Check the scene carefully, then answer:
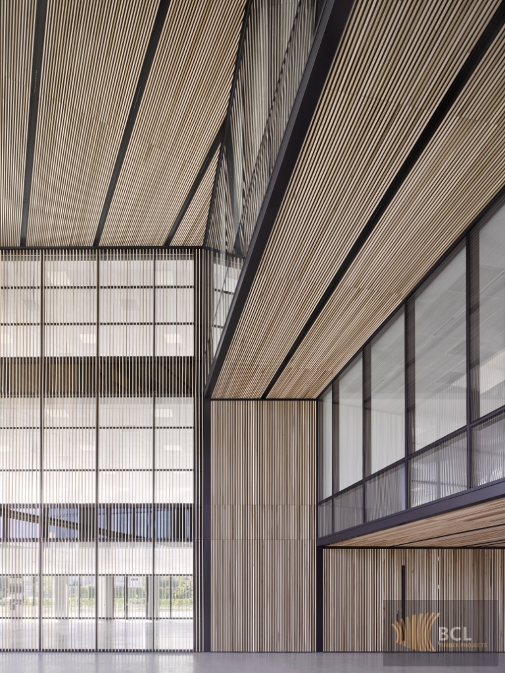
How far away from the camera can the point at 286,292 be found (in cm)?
1309

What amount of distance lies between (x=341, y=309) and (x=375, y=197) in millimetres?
4476

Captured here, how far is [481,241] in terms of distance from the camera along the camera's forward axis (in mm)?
10258

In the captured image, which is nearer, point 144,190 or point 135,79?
point 135,79

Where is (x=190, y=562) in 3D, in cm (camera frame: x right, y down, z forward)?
(-165, 600, 2020)

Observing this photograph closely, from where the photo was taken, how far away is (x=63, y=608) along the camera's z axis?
20.0 meters

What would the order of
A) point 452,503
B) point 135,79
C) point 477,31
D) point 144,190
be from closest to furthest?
point 477,31
point 452,503
point 135,79
point 144,190

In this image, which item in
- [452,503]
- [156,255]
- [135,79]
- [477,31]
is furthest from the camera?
[156,255]

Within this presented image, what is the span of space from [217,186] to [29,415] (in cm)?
848

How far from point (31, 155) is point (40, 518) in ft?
31.8

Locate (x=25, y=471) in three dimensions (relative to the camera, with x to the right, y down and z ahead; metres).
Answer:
(-6.17, 3.67, 20.73)

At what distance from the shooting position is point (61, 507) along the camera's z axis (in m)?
20.6

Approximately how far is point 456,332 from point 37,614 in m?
14.3

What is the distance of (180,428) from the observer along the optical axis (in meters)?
21.0

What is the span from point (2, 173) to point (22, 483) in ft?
27.4

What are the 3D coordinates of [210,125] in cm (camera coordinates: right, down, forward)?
(-88, -438, 1580)

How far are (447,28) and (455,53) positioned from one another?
1.19 ft

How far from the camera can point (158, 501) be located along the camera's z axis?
2062 cm

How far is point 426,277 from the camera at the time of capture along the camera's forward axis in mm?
12367

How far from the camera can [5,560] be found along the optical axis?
20219 mm

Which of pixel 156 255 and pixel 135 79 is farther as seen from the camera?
pixel 156 255

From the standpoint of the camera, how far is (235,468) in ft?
67.7
